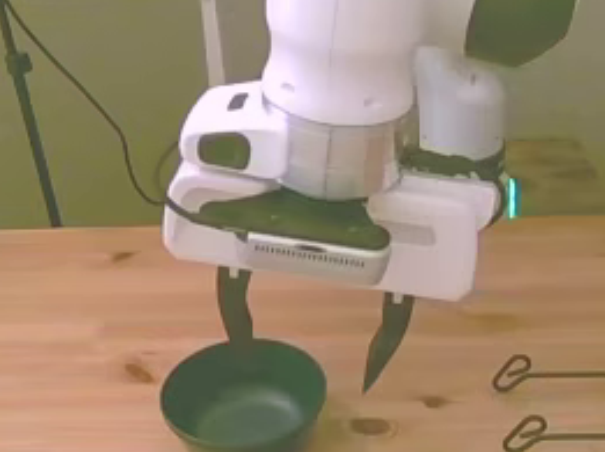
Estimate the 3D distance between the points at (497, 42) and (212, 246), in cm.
21.2
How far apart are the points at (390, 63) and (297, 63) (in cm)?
4.9
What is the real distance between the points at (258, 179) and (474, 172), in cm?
12.6
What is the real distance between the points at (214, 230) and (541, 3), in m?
0.234
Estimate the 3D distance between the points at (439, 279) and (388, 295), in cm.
3.9
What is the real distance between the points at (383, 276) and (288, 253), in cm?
6.1
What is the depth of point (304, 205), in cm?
53.6
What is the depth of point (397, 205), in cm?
54.1
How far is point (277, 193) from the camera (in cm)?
54.8
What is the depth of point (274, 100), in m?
0.498
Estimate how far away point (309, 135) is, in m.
0.494
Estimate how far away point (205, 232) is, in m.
0.572
